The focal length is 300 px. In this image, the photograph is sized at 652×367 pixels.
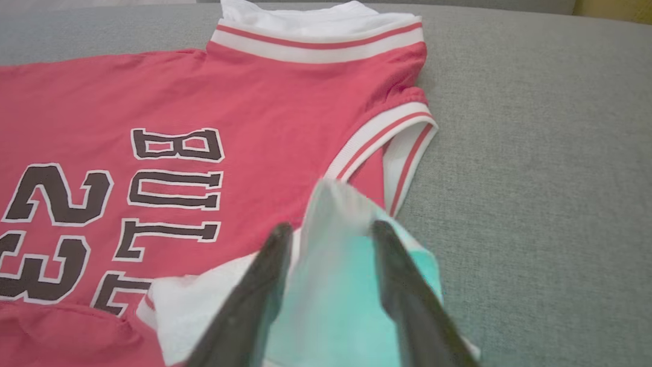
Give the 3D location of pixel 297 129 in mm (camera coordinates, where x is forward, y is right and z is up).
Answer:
(203, -19, 36)

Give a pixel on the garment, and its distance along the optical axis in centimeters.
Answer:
(182, 98), 22.9 centimeters

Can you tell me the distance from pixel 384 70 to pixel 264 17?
105 mm

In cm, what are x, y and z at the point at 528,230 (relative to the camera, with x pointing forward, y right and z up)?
(15.9, 11.1, -2.5)

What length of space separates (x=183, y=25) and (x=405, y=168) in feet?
0.85

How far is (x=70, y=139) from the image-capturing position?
0.22 metres

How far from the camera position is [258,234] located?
0.16 metres

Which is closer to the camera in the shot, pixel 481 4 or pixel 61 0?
pixel 481 4

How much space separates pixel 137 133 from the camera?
21.4 centimetres

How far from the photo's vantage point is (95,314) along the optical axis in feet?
0.48

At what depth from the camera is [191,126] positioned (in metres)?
0.21

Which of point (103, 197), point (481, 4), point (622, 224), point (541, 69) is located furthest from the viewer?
point (481, 4)

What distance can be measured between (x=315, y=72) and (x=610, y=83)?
0.698 ft

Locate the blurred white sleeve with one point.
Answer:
(333,207)

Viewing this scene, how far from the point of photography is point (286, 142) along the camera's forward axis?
19.8cm

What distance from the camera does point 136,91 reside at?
23.9 centimetres

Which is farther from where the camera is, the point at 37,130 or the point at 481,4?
the point at 481,4

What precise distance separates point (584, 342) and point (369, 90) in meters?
0.18

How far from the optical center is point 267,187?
18.0cm
